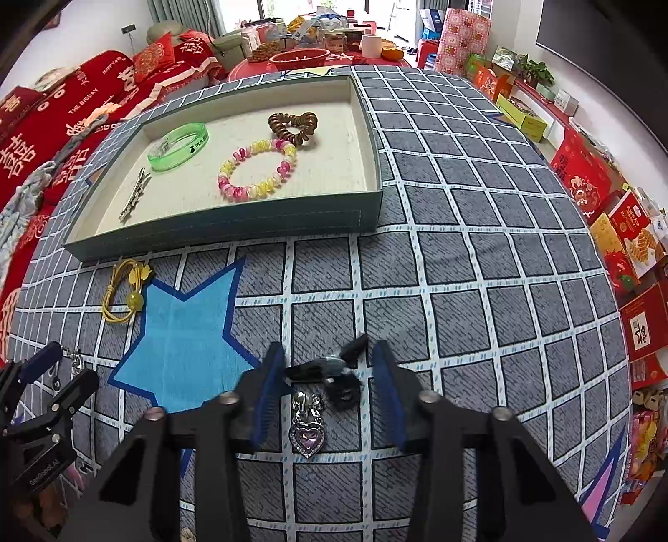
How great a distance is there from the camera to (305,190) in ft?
0.574

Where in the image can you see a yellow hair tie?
(125, 292)

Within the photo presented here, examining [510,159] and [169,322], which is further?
[510,159]

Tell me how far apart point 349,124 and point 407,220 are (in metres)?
0.134

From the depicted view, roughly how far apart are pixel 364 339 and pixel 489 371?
2.92 inches

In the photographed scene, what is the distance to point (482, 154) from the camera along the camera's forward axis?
194mm

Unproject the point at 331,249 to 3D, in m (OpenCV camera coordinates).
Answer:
(0.003, -0.021, 0.155)

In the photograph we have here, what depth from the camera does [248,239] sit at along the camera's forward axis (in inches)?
6.40

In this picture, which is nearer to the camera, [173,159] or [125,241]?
[125,241]

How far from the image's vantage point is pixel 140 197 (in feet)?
0.640

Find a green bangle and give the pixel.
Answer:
(178, 146)

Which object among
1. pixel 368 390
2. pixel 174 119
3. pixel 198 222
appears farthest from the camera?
pixel 174 119

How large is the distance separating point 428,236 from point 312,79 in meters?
0.225

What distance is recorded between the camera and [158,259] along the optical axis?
16.3cm

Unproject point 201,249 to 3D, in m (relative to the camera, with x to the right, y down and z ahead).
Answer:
(-0.087, -0.025, 0.163)

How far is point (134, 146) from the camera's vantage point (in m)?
0.230

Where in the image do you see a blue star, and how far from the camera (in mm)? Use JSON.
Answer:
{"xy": [188, 334], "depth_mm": 137}

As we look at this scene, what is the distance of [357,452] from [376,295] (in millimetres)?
84

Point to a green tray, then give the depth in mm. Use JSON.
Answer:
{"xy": [226, 227], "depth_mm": 147}

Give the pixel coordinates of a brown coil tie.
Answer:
[292,122]

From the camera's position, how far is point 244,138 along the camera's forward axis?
0.216 m

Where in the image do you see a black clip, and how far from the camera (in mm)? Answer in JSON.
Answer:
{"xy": [334, 371], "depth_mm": 112}

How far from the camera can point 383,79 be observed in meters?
0.283
